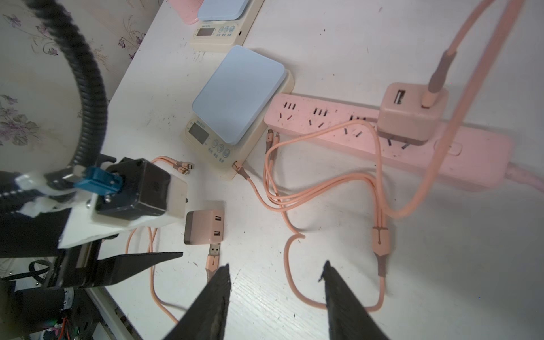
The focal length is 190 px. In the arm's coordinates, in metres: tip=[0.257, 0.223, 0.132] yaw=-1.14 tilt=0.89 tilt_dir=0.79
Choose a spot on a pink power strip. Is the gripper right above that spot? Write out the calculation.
Pink power strip: at (384, 142)
Spot straight below the gripper: (321, 260)
Offset right in the image ≈ 0.074 m
Offset up in the image ≈ 0.102 m
Image right, in the arm's axes = (cos(yaw), sin(yaw)) = (cos(-1.14), sin(-1.14)) = (0.418, -0.909)
Image up, in the arm's axes = (-sin(yaw), cos(yaw)) = (0.909, 0.418)
Move = offset right × image right + offset up × image up = 0.074 × (0.418, -0.909) + 0.102 × (0.909, 0.418) = (0.124, -0.025) m
New position = tip + move = (0.257, 0.223) + (0.124, -0.025) = (0.381, 0.198) m
Length of the move = √(0.124² + (-0.025)²) = 0.126 m
Lined up (within 0.02 m)? 0.126 ≥ 0.02, so no
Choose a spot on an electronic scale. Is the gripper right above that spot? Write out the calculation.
Electronic scale: at (238, 97)
Spot straight below the gripper: (321, 260)
Offset right in the image ≈ -0.097 m
Offset up in the image ≈ 0.202 m
Image right, in the arm's axes = (cos(yaw), sin(yaw)) = (cos(-1.14), sin(-1.14)) = (0.418, -0.909)
Image up, in the arm's axes = (-sin(yaw), cos(yaw)) = (0.909, 0.418)
Move = offset right × image right + offset up × image up = -0.097 × (0.418, -0.909) + 0.202 × (0.909, 0.418) = (0.143, 0.173) m
New position = tip + move = (0.257, 0.223) + (0.143, 0.173) = (0.400, 0.396) m
Length of the move = √(0.143² + 0.173²) = 0.224 m
Lined up (within 0.02 m)? 0.224 ≥ 0.02, so no
